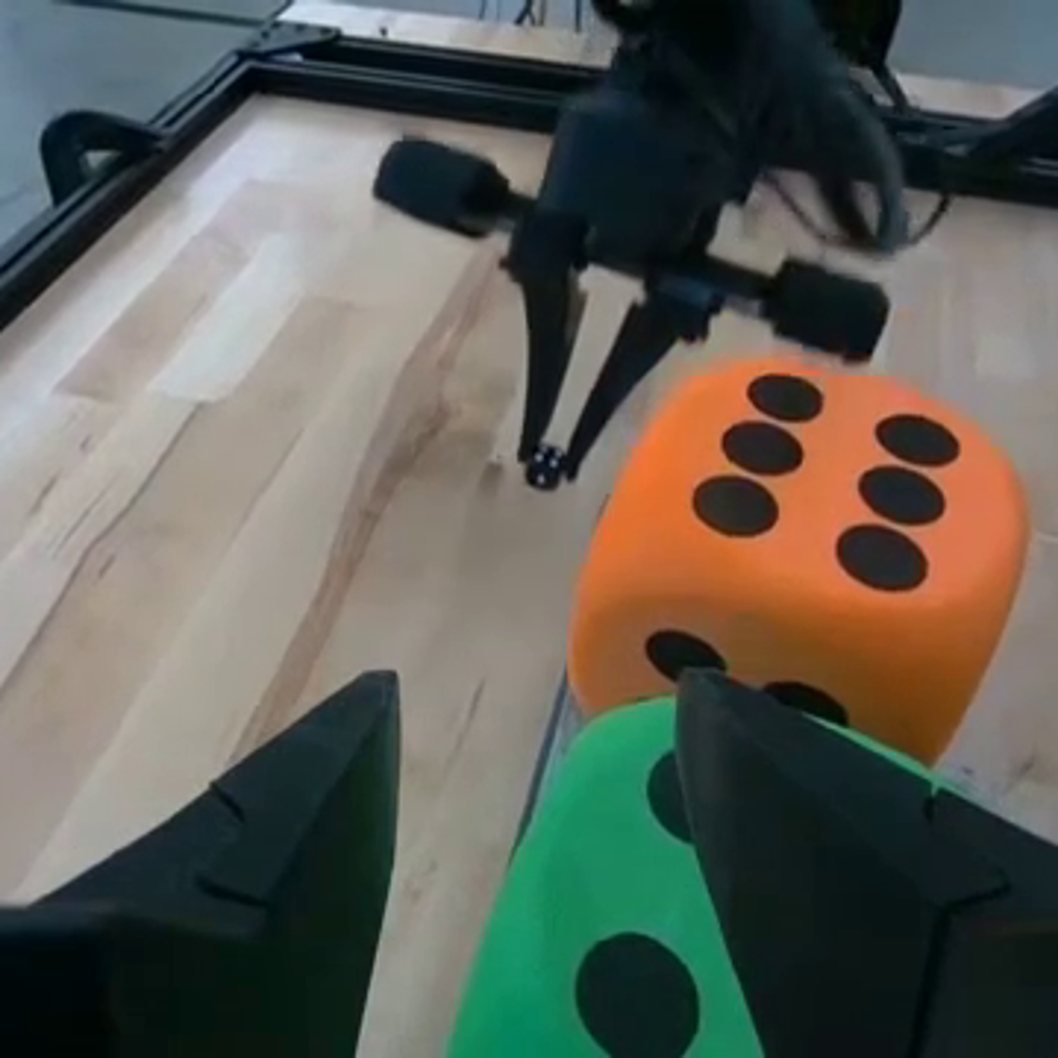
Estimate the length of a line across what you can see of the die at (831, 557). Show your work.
Real size ≈ 8.1 cm
Edge pixels: (597, 525), (1019, 583)
Size in pixels = √((1019 - 597)² + (583 - 525)²) = 426 px
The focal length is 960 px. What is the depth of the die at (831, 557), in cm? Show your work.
Depth = focal length × real size / size in pixels = 960 × 8.1 / 426 = 18.3 cm
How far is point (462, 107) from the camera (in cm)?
66.0
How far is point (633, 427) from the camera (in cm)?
45.1
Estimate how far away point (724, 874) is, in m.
0.09
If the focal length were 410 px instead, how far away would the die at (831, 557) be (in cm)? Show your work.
Depth = focal length × real size / size in pixels = 410 × 8.1 / 426 = 7.8 cm
